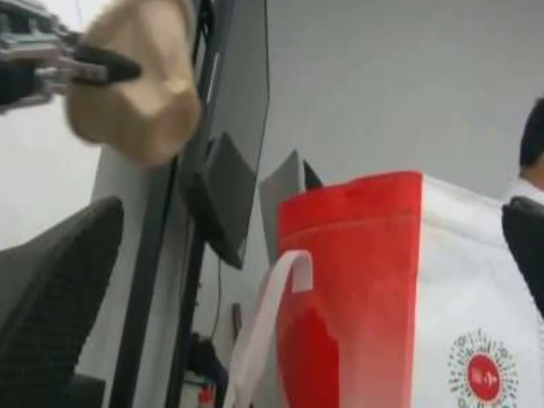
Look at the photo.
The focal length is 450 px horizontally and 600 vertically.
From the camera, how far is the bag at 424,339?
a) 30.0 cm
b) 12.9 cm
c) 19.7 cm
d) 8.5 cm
a) 30.0 cm
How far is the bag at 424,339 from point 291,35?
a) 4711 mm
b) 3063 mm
b) 3063 mm
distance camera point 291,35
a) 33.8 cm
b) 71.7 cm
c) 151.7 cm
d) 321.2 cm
d) 321.2 cm
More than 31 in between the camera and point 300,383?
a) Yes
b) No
b) No
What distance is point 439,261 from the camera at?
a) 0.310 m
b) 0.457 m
a) 0.310 m
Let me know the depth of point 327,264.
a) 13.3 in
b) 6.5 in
a) 13.3 in
